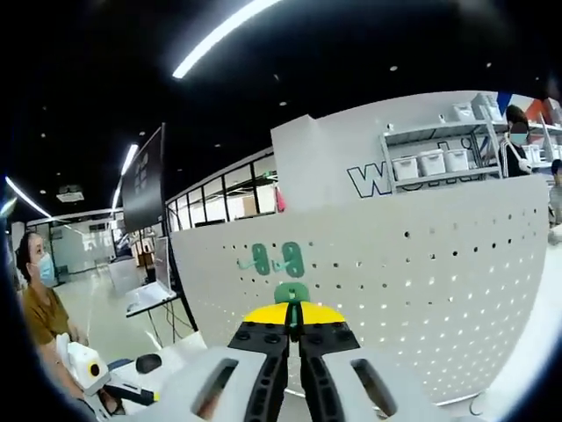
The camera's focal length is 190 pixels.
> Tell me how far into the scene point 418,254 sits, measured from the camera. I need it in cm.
14.6
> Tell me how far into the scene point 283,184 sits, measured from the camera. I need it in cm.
289.6
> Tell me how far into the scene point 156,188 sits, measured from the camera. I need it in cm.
51.5
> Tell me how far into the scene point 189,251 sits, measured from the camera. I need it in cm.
35.7
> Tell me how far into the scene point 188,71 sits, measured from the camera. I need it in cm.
115.3
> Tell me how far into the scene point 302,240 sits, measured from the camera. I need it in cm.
20.9
